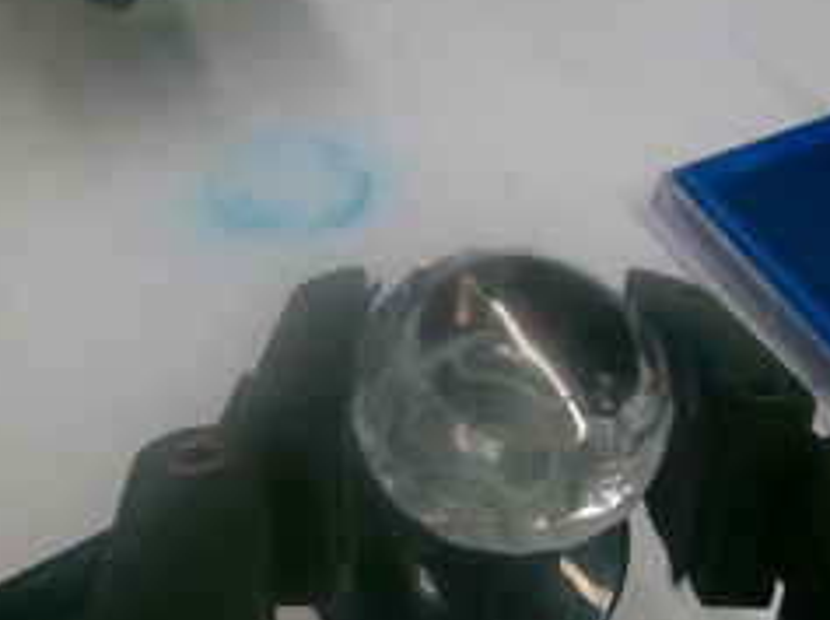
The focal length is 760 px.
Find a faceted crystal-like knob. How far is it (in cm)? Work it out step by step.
Location: (513, 408)
Opposite edges: (355, 402), (670, 402)
Size in pixels = 670 − 355 = 315 px
Physical size ≈ 3.5 cm
Distance = focal length × physical size ÷ size in pixels = 760 × 3.5 ÷ 315 = 8.4 cm
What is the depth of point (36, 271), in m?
0.211
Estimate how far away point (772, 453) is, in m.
0.076
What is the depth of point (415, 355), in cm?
8.7
